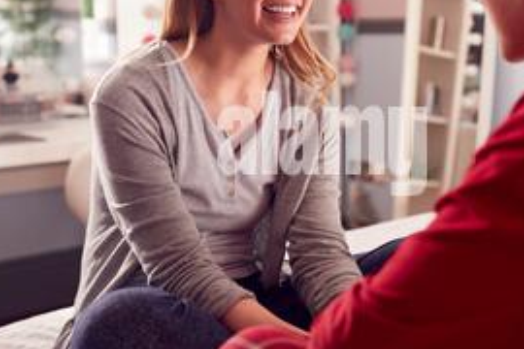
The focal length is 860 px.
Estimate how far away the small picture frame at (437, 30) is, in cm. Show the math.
Edge pixels: (440, 15), (436, 49)
Actual size: about 13.8 cm
Size in the image = sqrt((440 - 436)^2 + (49 - 15)^2) = 34 px
Distance = focal length * actual size / size in the image = 860 * 13.8 / 34 = 349.1 cm
